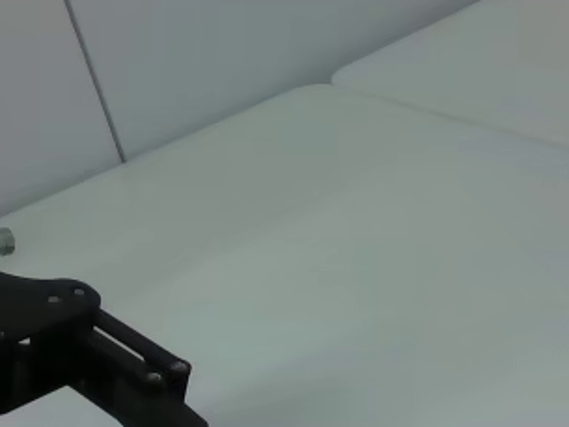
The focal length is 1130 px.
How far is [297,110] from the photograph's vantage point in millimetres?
897

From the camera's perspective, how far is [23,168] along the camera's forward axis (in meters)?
0.883

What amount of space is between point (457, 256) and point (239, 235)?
0.160 metres

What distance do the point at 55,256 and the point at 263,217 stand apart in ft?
0.504

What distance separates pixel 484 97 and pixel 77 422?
392 mm

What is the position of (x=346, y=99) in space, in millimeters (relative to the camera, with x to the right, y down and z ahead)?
(47, -88, 885)

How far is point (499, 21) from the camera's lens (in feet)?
3.109

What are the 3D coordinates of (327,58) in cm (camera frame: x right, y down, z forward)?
(3.6, -13.1, 97.4)

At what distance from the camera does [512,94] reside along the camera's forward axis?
2.613ft

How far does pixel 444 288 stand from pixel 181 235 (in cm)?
21.8

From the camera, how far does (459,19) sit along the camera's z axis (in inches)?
38.78

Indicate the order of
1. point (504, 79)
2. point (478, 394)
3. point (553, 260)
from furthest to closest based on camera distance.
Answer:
point (504, 79) > point (553, 260) > point (478, 394)

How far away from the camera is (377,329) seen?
0.561 m

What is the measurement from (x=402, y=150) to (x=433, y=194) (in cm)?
8.5

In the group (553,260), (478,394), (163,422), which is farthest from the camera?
(553,260)

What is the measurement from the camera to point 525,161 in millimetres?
692

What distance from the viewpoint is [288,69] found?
96.1 cm

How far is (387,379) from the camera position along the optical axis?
0.517 meters

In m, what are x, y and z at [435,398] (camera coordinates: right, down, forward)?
(0.066, 0.081, 0.495)

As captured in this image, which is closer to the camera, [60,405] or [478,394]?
[478,394]

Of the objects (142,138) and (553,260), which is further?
(142,138)

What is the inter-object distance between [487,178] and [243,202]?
0.168 meters
